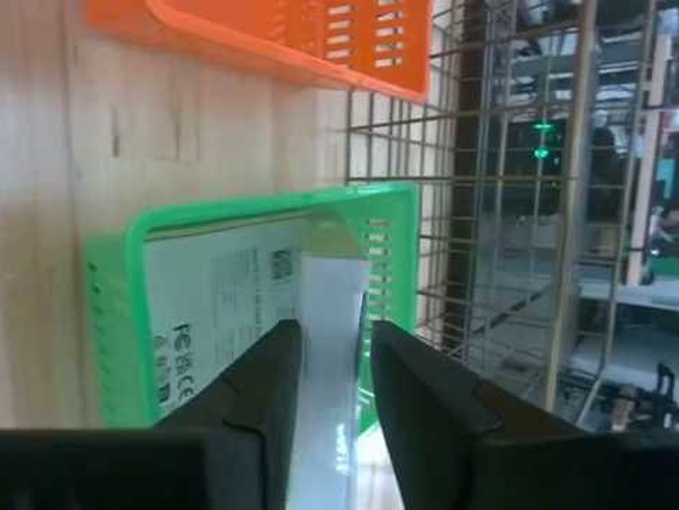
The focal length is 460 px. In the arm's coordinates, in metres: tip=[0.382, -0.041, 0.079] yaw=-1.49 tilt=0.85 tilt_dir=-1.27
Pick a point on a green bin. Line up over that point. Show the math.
Green bin: pixel (113, 333)
Going straight down, the gripper lands at: (154, 283)
Offset right in the picture ≈ -0.023 m
Offset up in the picture ≈ -0.009 m
Picture right, in the arm's axes = (cos(yaw), sin(yaw)) = (cos(-1.49), sin(-1.49)) = (0.081, -0.997)
Picture up, in the arm's axes = (-sin(yaw), cos(yaw)) = (0.997, 0.081)
Move = offset right · picture right + offset up · picture up = -0.023 · (0.081, -0.997) + (-0.009) · (0.997, 0.081) = (-0.011, 0.022) m
Target = tip + move = (0.382, -0.041) + (-0.011, 0.022) = (0.371, -0.019) m
Length of the move = √((-0.011)² + 0.022²) = 0.025 m
Lined up before moving (within 0.02 m)? 0.025 ≥ 0.02, so no
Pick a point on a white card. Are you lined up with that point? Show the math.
White card: pixel (324, 340)
Going straight down, the gripper lands at: (154, 283)
Offset right in the picture ≈ -0.008 m (measured parallel to the ground, though from here the point appears right of the landing spot)
Offset up in the picture ≈ 0.003 m
Picture right, in the arm's axes = (cos(yaw), sin(yaw)) = (cos(-1.49), sin(-1.49)) = (0.081, -0.997)
Picture up, in the arm's axes = (-sin(yaw), cos(yaw)) = (0.997, 0.081)
Move = offset right · picture right + offset up · picture up = -0.008 · (0.081, -0.997) + 0.003 · (0.997, 0.081) = (0.002, 0.008) m
Target = tip + move = (0.382, -0.041) + (0.002, 0.008) = (0.384, -0.033) m
Length of the move = √(0.002² + 0.008²) = 0.008 m
Lined up (within 0.02 m)? 0.008 < 0.02, so yes
